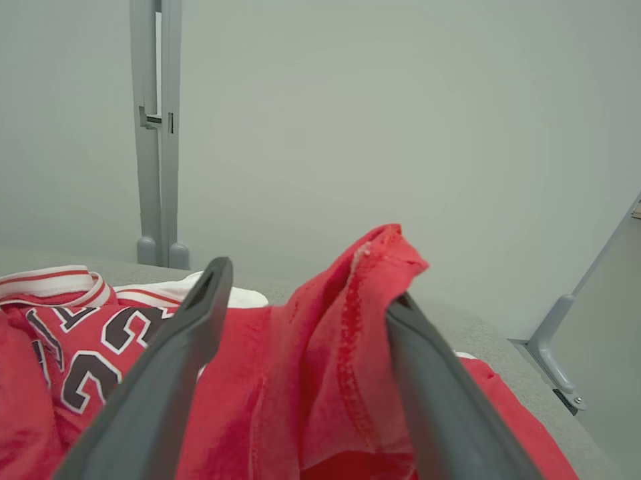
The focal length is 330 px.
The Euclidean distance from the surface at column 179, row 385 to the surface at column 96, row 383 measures 7.1 in.
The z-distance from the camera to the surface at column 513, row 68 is 22.8 in.
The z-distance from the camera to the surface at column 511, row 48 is 22.2 in.
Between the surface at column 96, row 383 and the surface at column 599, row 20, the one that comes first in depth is the surface at column 96, row 383.
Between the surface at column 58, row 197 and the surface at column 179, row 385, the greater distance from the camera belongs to the surface at column 58, row 197.
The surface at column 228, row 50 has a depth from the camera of 20.2 in.
